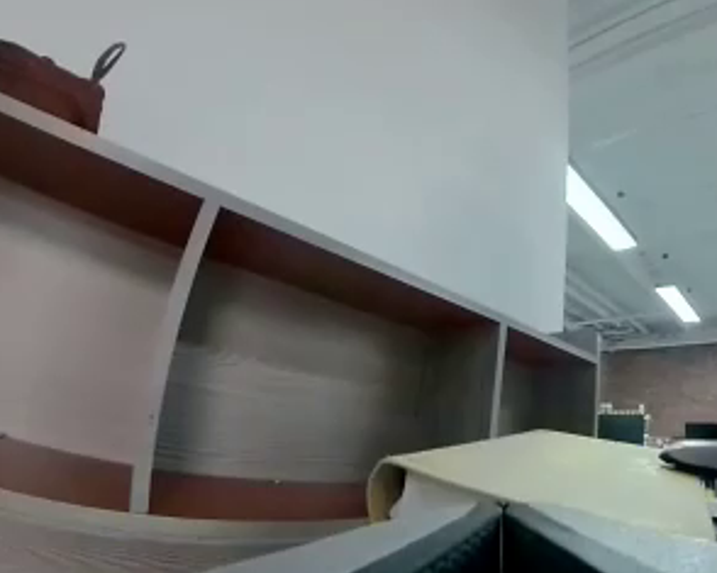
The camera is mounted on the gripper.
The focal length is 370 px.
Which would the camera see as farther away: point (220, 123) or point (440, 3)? Point (440, 3)
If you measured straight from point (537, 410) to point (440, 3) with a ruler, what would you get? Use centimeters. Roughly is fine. 83 cm
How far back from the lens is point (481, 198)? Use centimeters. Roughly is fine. 62 cm
